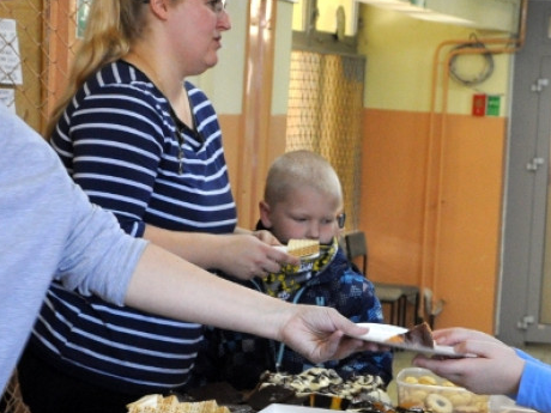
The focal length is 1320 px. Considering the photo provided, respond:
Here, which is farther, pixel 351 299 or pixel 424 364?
pixel 351 299

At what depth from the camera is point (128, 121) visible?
8.40 ft

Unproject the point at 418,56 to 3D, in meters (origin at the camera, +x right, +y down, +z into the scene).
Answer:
(1.18, -1.24, 10.99)

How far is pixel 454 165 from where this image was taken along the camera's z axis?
1123 centimetres

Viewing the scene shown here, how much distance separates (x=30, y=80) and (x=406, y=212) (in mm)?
7242

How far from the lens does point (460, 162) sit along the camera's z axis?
1123 cm

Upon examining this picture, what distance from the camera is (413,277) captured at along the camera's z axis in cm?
1128

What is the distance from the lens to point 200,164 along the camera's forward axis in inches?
107

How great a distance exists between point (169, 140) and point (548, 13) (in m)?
9.18

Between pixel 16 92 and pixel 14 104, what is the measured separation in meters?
0.05

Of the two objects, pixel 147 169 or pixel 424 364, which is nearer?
pixel 424 364

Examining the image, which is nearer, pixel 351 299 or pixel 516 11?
pixel 351 299

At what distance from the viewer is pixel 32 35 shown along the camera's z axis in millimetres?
4239

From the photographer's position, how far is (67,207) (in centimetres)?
196

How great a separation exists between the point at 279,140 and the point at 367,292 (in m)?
3.14

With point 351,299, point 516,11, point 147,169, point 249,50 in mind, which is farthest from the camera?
point 516,11

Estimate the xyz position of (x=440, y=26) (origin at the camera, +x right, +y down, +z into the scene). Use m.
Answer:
(1.35, -1.48, 10.96)

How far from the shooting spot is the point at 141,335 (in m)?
2.60

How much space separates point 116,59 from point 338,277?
0.89m

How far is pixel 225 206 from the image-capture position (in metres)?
2.78

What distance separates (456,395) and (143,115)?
3.08 ft

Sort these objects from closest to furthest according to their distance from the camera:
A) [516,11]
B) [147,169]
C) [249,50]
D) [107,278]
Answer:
[107,278] → [147,169] → [249,50] → [516,11]

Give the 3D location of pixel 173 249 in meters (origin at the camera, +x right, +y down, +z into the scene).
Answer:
(-0.20, 0.08, 2.55)
